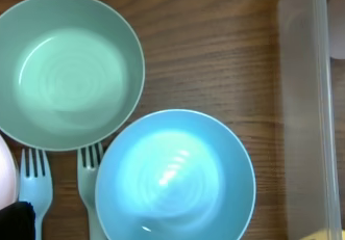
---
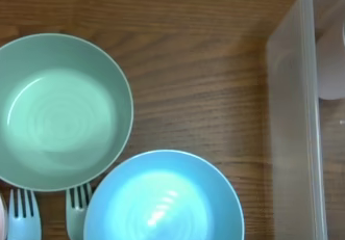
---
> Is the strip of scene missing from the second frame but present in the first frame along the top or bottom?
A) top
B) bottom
B) bottom
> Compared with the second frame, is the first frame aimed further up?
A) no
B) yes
A) no
